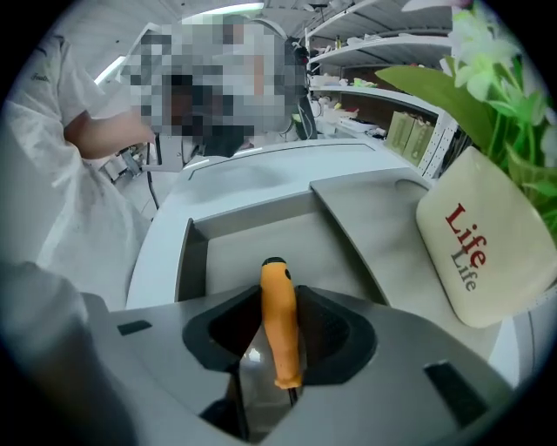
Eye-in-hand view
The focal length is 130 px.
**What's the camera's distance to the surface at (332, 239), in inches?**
5.2 inches

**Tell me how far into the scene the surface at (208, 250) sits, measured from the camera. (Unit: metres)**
0.139 metres

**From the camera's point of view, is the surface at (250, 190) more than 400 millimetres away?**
No

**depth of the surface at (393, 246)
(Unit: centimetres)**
7.6 centimetres

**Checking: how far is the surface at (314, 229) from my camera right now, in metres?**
0.144 metres

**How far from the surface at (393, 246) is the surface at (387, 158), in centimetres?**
33.1 centimetres

